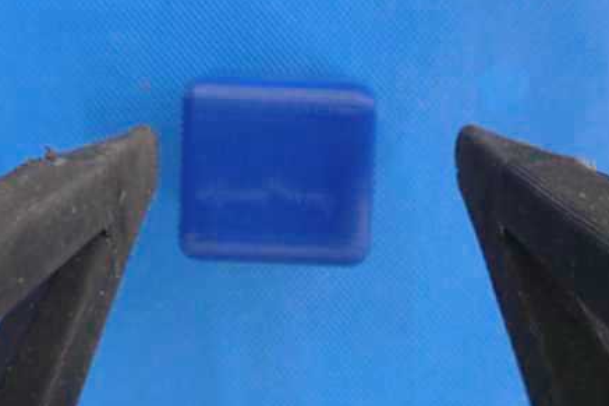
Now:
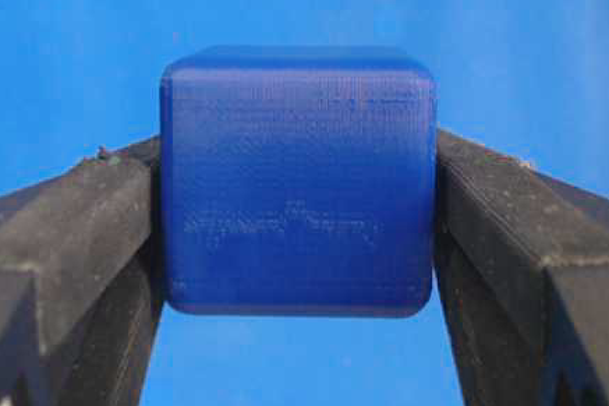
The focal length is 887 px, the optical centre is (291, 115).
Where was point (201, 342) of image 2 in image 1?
out of view
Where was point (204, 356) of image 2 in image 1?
out of view
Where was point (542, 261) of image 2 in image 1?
on the gripper
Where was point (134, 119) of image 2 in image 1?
hidden
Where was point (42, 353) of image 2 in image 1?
on the gripper
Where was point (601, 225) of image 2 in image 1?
on the gripper
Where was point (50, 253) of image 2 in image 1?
on the gripper
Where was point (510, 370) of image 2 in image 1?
on the gripper
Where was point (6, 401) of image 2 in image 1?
on the gripper
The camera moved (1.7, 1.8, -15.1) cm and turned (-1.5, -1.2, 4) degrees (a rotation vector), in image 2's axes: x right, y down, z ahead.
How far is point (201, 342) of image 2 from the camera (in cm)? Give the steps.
In image 1: out of view, so can't triangulate
Estimated depth ≈ 39.3 cm
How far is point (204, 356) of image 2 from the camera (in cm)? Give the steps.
In image 1: out of view, so can't triangulate
Estimated depth ≈ 39.4 cm
